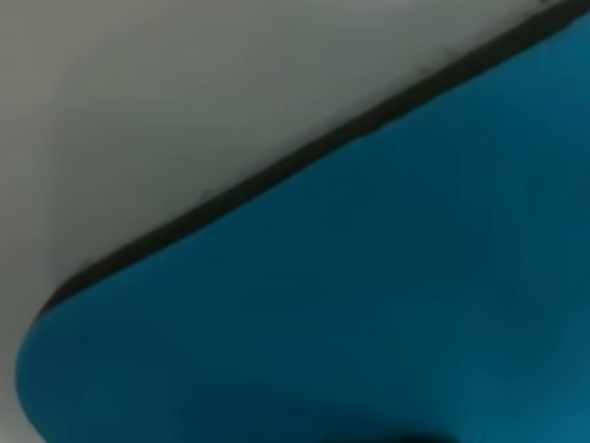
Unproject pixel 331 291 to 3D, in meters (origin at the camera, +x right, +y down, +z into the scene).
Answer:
(0.004, 0.008, 0.119)

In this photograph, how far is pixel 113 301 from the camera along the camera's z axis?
12.1 cm

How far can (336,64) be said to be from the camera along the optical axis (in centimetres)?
12.5

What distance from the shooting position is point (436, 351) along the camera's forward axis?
12.0cm

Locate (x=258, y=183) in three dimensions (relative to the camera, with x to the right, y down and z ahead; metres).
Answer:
(-0.005, -0.005, 0.129)

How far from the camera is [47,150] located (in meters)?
0.13

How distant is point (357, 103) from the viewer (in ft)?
0.41

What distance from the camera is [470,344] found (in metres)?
0.12

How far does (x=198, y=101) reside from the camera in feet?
0.42

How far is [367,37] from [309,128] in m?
0.01

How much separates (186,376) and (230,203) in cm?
2.3

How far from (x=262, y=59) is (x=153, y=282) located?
30 millimetres

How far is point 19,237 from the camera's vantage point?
132 mm

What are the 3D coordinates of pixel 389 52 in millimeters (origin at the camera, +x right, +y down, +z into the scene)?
(12, -20, 124)

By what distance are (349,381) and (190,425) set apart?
2.0cm

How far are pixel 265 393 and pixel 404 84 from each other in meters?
0.04

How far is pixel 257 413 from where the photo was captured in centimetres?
12.2
